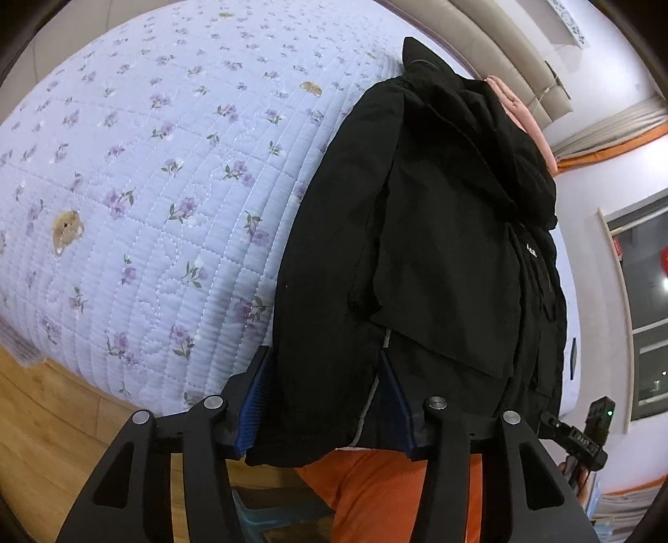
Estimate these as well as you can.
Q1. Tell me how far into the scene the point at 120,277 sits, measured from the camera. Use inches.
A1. 3.5 inches

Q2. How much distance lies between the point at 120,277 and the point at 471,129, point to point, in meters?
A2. 0.368 meters

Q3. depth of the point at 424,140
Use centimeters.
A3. 19.1 centimeters

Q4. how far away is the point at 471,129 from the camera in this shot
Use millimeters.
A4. 244 millimeters

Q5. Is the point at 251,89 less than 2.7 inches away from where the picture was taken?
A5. nope

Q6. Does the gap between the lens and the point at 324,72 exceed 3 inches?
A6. yep

